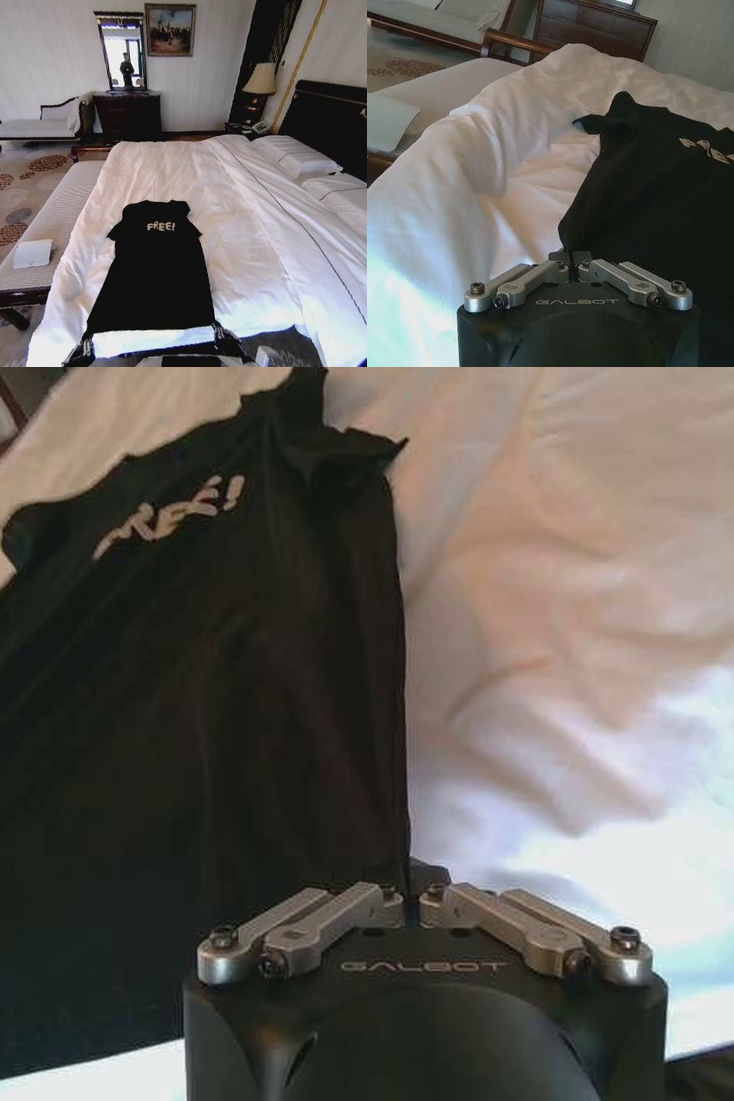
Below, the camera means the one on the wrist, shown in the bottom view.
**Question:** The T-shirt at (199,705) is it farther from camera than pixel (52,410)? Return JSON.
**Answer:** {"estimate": false}

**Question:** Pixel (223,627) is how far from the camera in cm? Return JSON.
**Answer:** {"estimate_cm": 42.6}

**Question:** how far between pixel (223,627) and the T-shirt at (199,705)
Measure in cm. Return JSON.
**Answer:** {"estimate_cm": 7.0}

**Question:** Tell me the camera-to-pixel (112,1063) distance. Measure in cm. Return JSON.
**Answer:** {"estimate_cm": 30.2}

